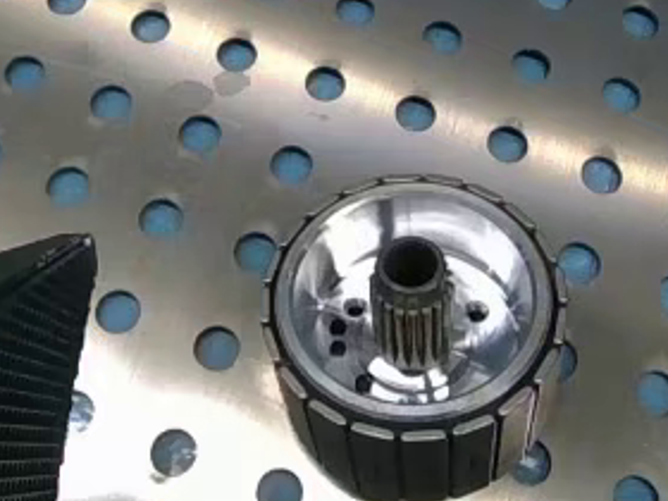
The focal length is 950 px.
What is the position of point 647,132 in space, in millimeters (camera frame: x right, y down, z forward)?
(66, -25, 200)

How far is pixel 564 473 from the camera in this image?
0.173m

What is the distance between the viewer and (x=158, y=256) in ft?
0.608

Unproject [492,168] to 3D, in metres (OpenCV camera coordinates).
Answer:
(0.033, -0.017, 0.195)

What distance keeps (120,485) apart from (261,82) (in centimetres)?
8.5

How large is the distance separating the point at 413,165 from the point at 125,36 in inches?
2.70

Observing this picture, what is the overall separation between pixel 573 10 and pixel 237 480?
0.124m

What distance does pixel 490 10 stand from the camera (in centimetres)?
20.8

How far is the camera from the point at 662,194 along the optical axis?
0.641ft

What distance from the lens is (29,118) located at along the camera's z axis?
0.636ft

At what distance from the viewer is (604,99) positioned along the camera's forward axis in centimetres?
20.3

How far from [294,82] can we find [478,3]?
1.81 inches

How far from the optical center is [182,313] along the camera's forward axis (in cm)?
18.1

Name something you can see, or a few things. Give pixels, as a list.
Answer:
- roller (418, 337)

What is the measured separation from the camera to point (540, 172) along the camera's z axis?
19.6 cm
